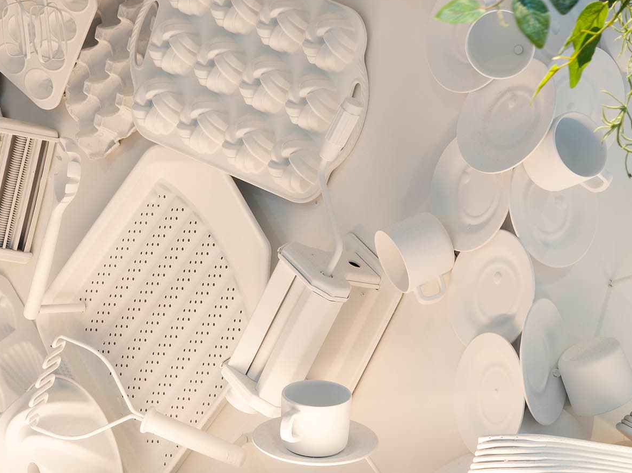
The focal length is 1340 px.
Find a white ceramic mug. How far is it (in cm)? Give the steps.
Location: (416, 256)
Opposite edges: (404, 220), (433, 301)
Size in pixels = sqrt((433 - 404)^2 + (301 - 220)^2) = 86 px
Actual size ≈ 10.4 cm
Distance from the camera = focal length * actual size / size in pixels = 1340 * 10.4 / 86 = 162.0 cm
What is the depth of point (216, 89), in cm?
192.2
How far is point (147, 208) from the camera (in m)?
2.05
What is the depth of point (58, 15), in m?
2.10
